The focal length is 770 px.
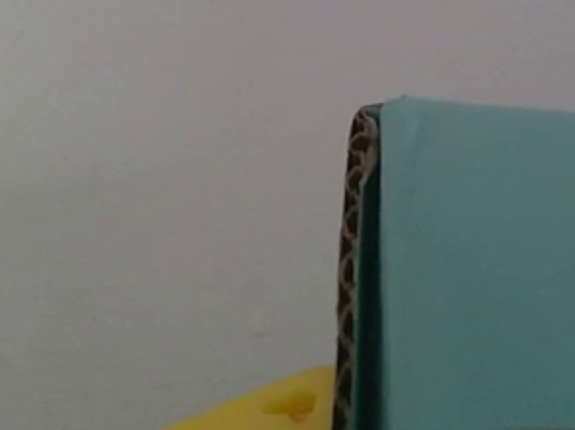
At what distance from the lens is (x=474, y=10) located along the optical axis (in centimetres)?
18.2

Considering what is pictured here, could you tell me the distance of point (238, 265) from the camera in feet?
0.498

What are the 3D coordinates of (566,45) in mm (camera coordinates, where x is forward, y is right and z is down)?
(186, 71, -43)

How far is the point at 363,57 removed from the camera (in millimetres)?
171

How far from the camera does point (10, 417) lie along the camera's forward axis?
0.447ft

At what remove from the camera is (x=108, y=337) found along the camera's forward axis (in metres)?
0.143

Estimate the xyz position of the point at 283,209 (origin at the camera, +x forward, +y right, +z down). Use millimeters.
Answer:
(157, -1, -1)

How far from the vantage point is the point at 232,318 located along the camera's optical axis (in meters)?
0.149

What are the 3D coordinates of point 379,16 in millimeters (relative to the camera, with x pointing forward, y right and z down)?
(175, 22, -47)

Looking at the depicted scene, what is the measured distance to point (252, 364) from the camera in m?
0.147

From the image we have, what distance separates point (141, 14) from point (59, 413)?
0.261ft

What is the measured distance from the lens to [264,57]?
0.166 metres

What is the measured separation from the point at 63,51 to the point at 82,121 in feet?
0.052

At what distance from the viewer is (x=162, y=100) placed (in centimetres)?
15.8

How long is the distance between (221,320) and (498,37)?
96 millimetres
